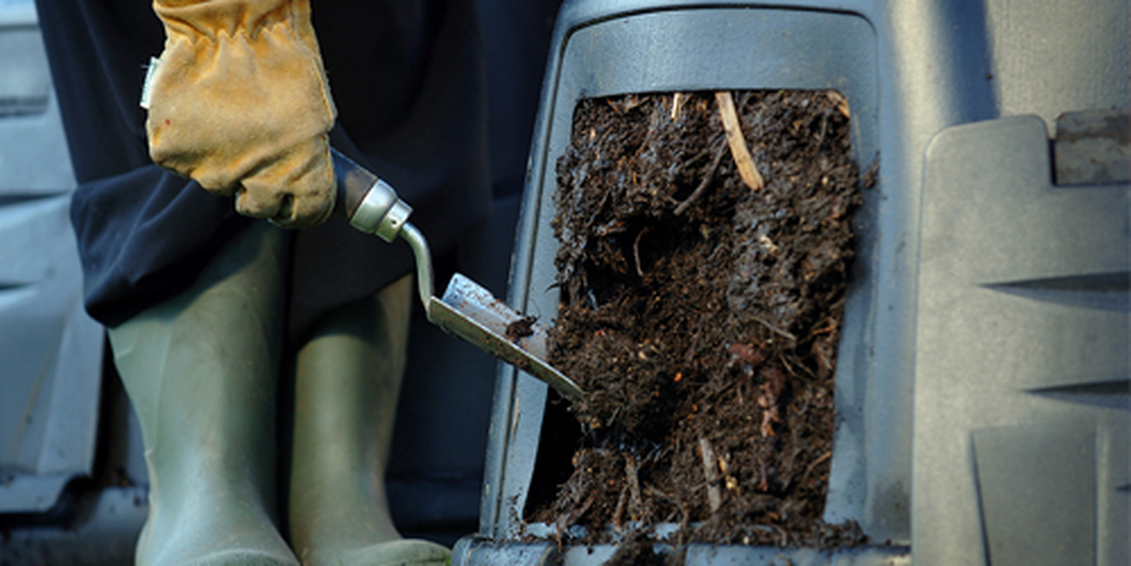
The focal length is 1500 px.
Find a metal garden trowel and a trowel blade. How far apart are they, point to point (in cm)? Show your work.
Metal garden trowel: pixel (462, 290), depth ≈ 115.5 cm
Trowel blade: pixel (491, 331), depth ≈ 111.5 cm
Gap in the image plane ≈ 3.9 cm
Depth gap = 115.5 − 111.5 = 4.0 cm
Straight-line distance = √(gap in the image plane² + depth gap²) = √(3.9² + 4.0²) = 5.6 cm
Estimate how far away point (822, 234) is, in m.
1.005
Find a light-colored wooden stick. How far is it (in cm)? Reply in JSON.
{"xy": [738, 141], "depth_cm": 105.6}
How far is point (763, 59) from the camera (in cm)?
105.3
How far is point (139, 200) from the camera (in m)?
1.374
